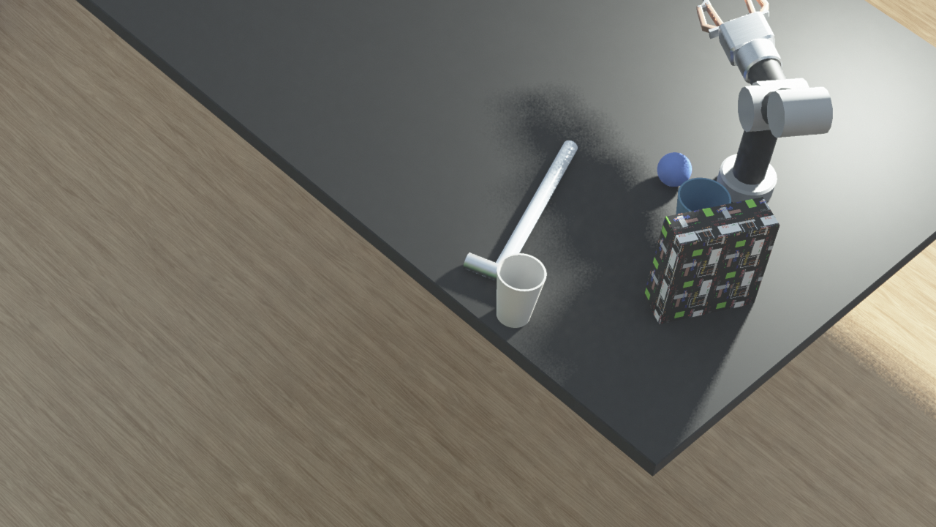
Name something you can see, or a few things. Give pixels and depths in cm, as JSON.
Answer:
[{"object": "ball", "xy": [674, 169], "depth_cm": 339.7}, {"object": "box", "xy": [711, 260], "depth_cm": 315.5}]

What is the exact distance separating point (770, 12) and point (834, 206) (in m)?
0.476

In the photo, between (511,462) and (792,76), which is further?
(511,462)

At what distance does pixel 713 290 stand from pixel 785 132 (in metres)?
0.266

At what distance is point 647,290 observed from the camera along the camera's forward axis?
325.5 centimetres

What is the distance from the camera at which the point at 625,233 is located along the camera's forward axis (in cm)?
335.7

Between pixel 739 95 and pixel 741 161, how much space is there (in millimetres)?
118

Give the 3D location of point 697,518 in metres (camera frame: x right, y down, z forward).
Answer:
(0.451, 0.502, 4.099)

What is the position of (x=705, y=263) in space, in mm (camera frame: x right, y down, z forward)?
(360, -1, 3156)

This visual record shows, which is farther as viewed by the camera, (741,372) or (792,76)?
(792,76)

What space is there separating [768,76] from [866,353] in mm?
1258

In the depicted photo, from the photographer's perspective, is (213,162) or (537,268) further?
(213,162)

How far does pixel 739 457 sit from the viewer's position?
165.79 inches

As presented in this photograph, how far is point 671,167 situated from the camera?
3.398m

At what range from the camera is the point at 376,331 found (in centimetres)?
432.2

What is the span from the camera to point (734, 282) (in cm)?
322.4

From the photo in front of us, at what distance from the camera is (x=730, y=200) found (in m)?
3.282

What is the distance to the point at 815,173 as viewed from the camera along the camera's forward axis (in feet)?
11.473
